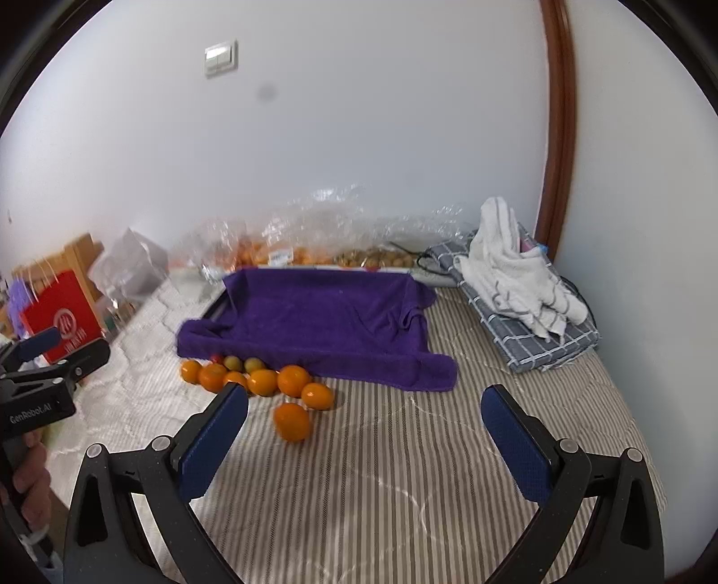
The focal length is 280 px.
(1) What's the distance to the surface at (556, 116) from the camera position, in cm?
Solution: 41.2
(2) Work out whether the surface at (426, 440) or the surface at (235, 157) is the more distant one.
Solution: surface at (235, 157)
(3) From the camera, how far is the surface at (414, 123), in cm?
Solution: 49.2
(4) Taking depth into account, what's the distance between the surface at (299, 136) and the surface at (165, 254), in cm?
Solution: 53.0
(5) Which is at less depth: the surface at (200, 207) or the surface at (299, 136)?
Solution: surface at (299, 136)
